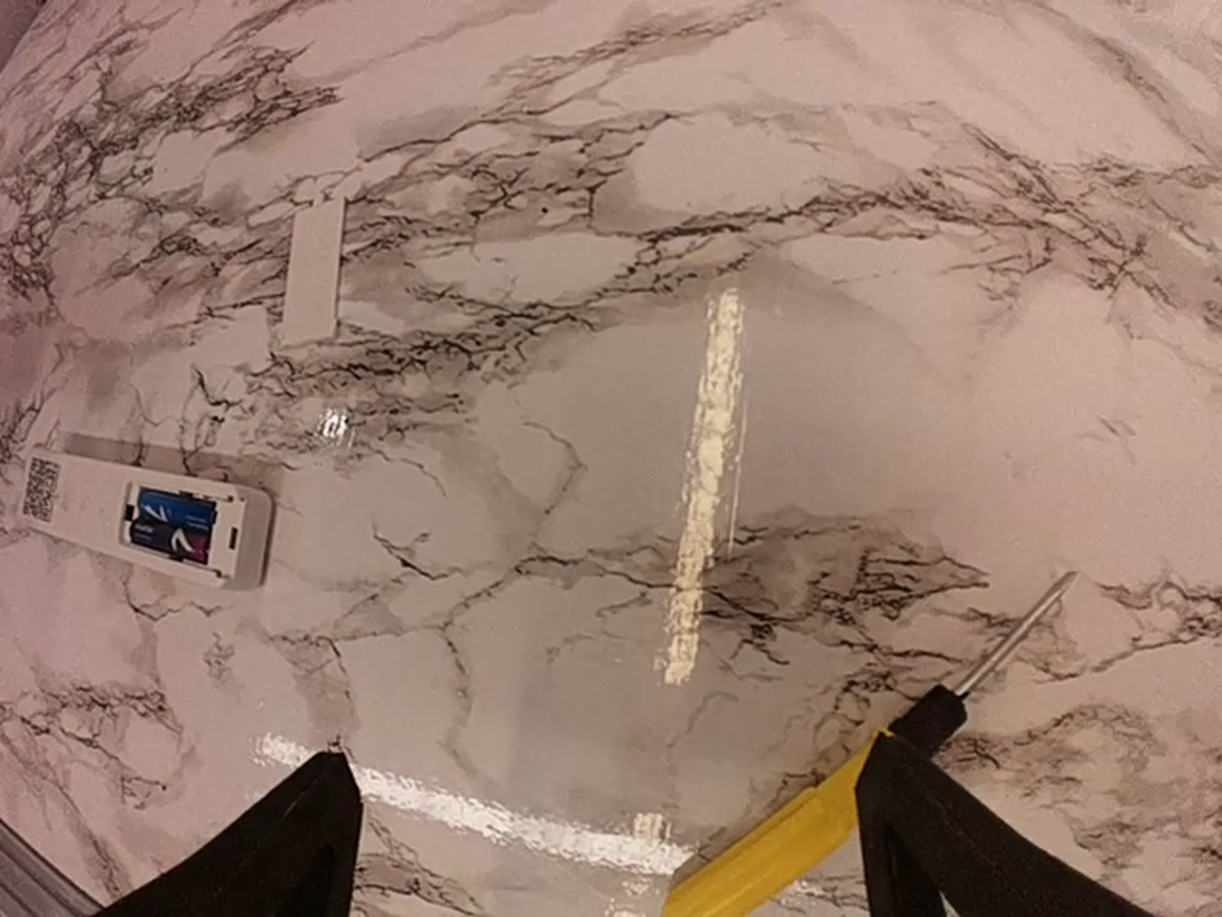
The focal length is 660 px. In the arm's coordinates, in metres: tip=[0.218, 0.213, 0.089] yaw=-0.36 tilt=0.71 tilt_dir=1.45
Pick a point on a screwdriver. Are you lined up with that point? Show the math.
Screwdriver: at (816, 822)
Where the gripper would land if lowered straight down: (663, 704)
Gap right in the image ≈ 0.041 m
Gap up in the image ≈ -0.029 m
Image right, in the arm's axes = (cos(yaw), sin(yaw)) = (cos(-0.36), sin(-0.36)) = (0.936, -0.352)
Image up, in the arm's axes = (-sin(yaw), cos(yaw)) = (0.352, 0.936)
Move = gap right * image right + gap up * image up = 0.041 * (0.936, -0.352) + (-0.029) * (0.352, 0.936) = (0.028, -0.042) m
New position = tip + move = (0.218, 0.213) + (0.028, -0.042) = (0.246, 0.171) m
Distance to move = sqrt(0.028^2 + (-0.042)^2) = 0.050 m
Lined up (within 0.02 m)? 0.050 >= 0.02, so no
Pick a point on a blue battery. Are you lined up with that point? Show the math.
Blue battery: at (180, 511)
Where the gripper would land if lowered straight down: (663, 704)
Gap right in the image ≈ -0.161 m
Gap up in the image ≈ 0.054 m
Image right, in the arm's axes = (cos(yaw), sin(yaw)) = (cos(-0.36), sin(-0.36)) = (0.936, -0.352)
Image up, in the arm's axes = (-sin(yaw), cos(yaw)) = (0.352, 0.936)
Move = gap right * image right + gap up * image up = -0.161 * (0.936, -0.352) + 0.054 * (0.352, 0.936) = (-0.132, 0.107) m
New position = tip + move = (0.218, 0.213) + (-0.132, 0.107) = (0.086, 0.320) m
Distance to move = sqrt((-0.132)^2 + 0.107^2) = 0.170 m
Lined up (within 0.02 m)? 0.170 >= 0.02, so no
